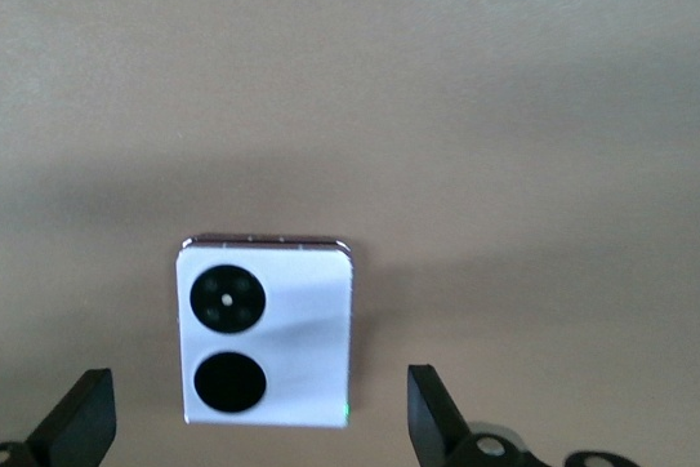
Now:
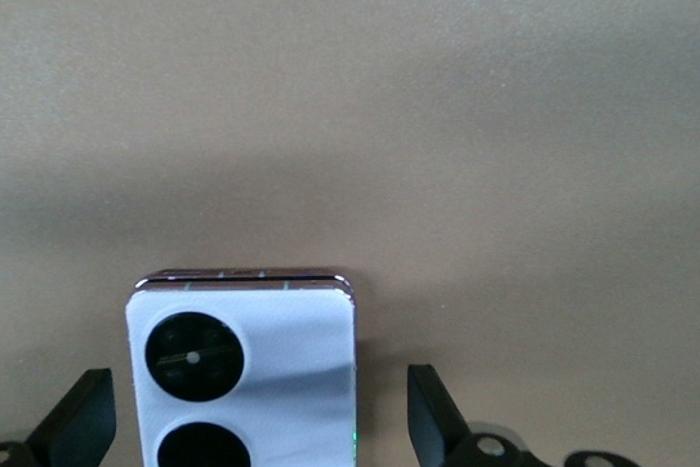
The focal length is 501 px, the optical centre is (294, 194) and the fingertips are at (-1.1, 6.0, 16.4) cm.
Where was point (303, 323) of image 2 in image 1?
[312, 276]
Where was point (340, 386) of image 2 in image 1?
[338, 329]
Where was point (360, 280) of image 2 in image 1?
[358, 248]
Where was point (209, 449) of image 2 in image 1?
[234, 373]
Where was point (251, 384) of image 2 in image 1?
[270, 323]
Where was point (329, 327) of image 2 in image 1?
[332, 280]
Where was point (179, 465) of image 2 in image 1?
[210, 384]
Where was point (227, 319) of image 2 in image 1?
[254, 271]
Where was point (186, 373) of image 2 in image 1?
[220, 311]
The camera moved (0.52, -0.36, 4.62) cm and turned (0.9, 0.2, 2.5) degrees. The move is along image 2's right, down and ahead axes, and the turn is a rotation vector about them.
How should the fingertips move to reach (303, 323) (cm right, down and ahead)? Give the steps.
In image 1: (312, 276)
Lens distortion: small
Without the rotation = (312, 276) rotated by (-0.9, -0.2, -2.5) degrees = (314, 283)
Parallax in y = 283 − 323 = -40 px
Pixels from centre = 283 − 194 = 89 px
Depth = (focal length × move down − pixels from centre × move ahead) ÷ parallax = (501 × (-0.36) − 89 × 4.62) ÷ (-40) = (-180.36 − 411.18) ÷ (-40) = -591.54 ÷ (-40) = 14.8 cm
Right of the camera = (x − centre x) × depth ÷ focal length = (303 − 294) × 14.8 ÷ 501 = 0.3 cm
Down from the camera = (y − centre y) × depth ÷ focal length = (323 − 194) × 14.8 ÷ 501 = 3.8 cm
Offset = (right, down, depth) − fingertips = (0.3, 3.8, 14.8) − (-1.1, 6.0, 16.4) = (1.4, -2.2, -1.6) cm
Is that point where the fingertips would close? no
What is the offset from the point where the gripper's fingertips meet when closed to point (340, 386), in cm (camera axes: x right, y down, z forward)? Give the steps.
In image 1: (338, 329)
Lens distortion: small
Without the rotation = (338, 329) rotated by (-0.9, -0.2, -2.5) degrees = (342, 335)
Parallax in y = 335 − 386 = -51 px
Pixels from centre = 335 − 194 = 141 px
Depth = (focal length × move down − pixels from centre × move ahead) ÷ parallax = (501 × (-0.36) − 141 × 4.62) ÷ (-51) = (-180.36 − 651.42) ÷ (-51) = -831.78 ÷ (-51) = 16.3 cm
Right of the camera = (x − centre x) × depth ÷ focal length = (340 − 294) × 16.3 ÷ 501 = 1.5 cm
Down from the camera = (y − centre y) × depth ÷ focal length = (386 − 194) × 16.3 ÷ 501 = 6.2 cm
Offset = (right, down, depth) − fingertips = (1.5, 6.2, 16.3) − (-1.1, 6.0, 16.4) = (2.6, 0.2, -0.1) cm
Is that point where the fingertips would close? maybe
